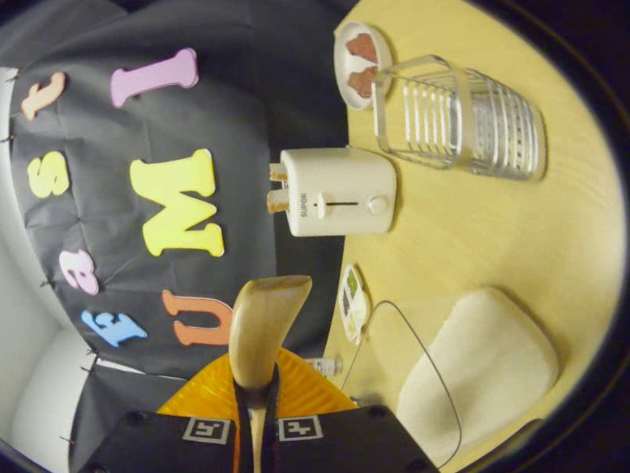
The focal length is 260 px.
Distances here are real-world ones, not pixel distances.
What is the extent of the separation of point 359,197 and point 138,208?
0.688 meters

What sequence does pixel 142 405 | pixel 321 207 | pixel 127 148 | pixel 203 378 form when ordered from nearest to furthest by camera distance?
pixel 203 378, pixel 321 207, pixel 127 148, pixel 142 405

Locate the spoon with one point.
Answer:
[263,323]

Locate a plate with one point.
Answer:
(359, 62)

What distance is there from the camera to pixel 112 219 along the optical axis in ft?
2.081

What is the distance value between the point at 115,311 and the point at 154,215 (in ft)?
1.809

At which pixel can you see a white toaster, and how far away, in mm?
(331,191), 325 mm

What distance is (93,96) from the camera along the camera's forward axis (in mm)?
427

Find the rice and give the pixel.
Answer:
(476, 374)

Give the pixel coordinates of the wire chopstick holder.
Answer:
[457,125]

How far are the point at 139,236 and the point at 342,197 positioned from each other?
2.318ft

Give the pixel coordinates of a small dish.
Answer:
(351,305)

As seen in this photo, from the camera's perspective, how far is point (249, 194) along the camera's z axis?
0.663 m

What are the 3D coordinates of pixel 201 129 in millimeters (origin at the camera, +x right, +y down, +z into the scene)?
(-285, -337, 566)

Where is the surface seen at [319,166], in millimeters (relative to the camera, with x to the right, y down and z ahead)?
(9, -103, 316)

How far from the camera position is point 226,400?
6.7 centimetres

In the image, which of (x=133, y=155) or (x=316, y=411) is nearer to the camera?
(x=316, y=411)

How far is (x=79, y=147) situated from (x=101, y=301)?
0.725 metres

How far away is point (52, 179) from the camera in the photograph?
0.507m

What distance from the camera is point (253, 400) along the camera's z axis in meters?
0.081

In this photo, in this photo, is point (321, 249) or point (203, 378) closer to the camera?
point (203, 378)

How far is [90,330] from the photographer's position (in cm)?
75.6

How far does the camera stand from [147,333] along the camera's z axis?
0.795 m
